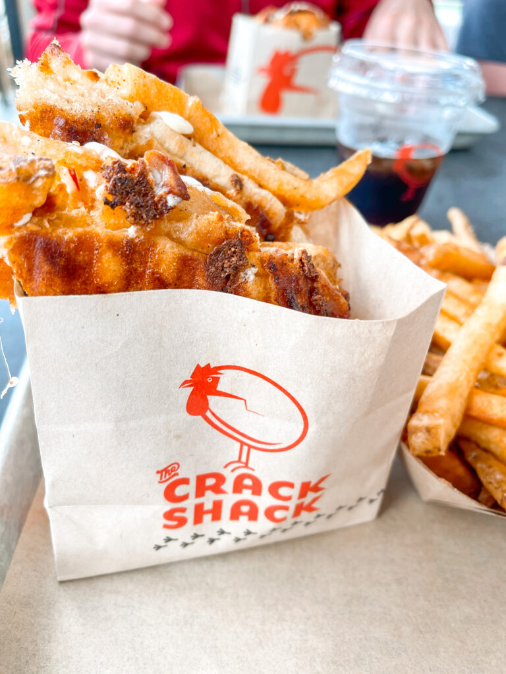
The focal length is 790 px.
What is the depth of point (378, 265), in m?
0.326
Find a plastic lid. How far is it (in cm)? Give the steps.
Position in the image: (405, 75)
Opposite edges: (333, 65), (483, 84)
Size in pixels = √((483 - 333)² + (84 - 65)²) = 151 px
Actual size ≈ 9.6 cm
Depth = focal length × actual size / size in pixels = 790 × 9.6 / 151 = 50.2 cm
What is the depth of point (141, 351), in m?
0.275
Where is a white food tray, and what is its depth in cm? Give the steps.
Position in the image: (302, 126)
Opposite edges: (177, 83), (499, 129)
Size in pixels = √((499 - 177)² + (129 - 83)²) = 325 px
Actual size ≈ 27.0 cm
Depth = focal length × actual size / size in pixels = 790 × 27.0 / 325 = 65.6 cm
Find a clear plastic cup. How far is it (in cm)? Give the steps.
Position in the image: (398, 119)
Opposite edges: (381, 224), (411, 49)
Size in pixels = √((411 - 381)² + (224 - 49)²) = 178 px
Actual size ≈ 11.3 cm
Depth = focal length × actual size / size in pixels = 790 × 11.3 / 178 = 50.2 cm
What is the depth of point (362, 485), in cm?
33.2
